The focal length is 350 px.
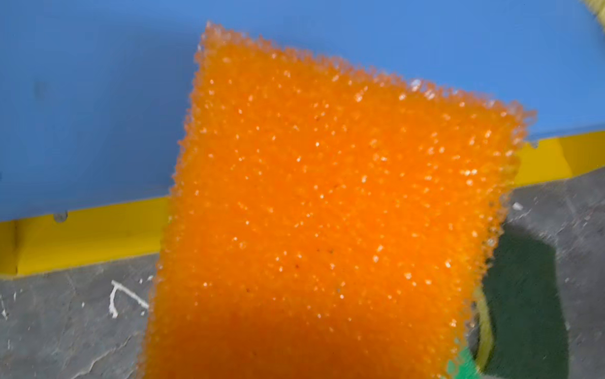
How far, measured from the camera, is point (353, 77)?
0.07 metres

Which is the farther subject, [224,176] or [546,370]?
[546,370]

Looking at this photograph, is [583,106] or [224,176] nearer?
[224,176]

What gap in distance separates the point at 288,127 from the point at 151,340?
52mm

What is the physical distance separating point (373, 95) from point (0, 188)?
0.14 m

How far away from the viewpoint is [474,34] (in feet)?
0.66

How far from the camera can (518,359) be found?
0.28 metres

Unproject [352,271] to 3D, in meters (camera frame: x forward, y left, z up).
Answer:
(0.074, -0.010, -0.016)

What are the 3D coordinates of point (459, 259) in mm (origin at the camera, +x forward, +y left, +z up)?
(76, -33, -14)

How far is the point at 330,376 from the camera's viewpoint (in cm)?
7.2

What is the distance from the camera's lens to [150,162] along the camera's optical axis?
0.469 ft

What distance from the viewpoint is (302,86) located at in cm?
7.3

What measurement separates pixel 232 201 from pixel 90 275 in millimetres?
239

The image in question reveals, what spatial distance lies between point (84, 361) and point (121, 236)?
8.8 centimetres

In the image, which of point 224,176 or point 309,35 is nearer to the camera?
point 224,176

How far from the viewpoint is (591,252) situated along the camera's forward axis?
1.156ft

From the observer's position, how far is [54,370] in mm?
227

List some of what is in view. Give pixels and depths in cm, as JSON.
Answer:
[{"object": "orange sponge", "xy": [315, 266], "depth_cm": 7.3}]
